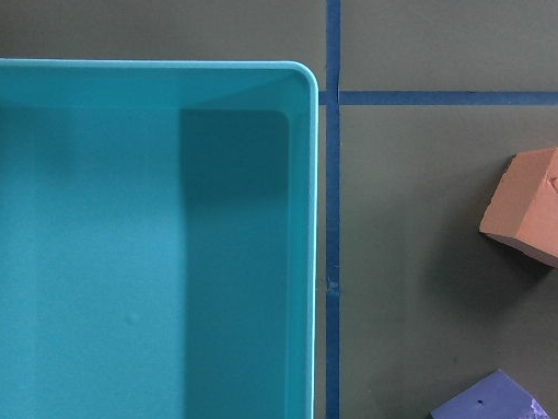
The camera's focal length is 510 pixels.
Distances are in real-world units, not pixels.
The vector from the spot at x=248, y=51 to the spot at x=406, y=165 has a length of 139mm.
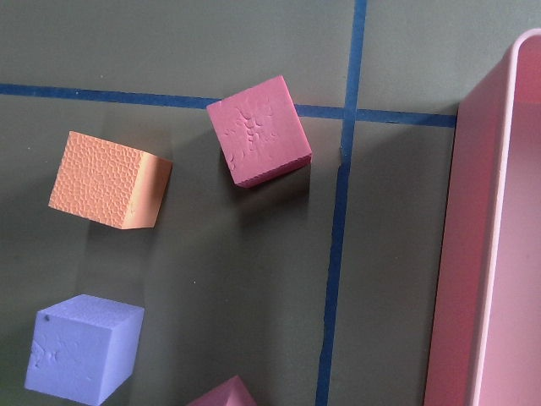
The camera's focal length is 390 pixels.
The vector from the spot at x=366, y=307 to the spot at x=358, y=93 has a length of 181mm.
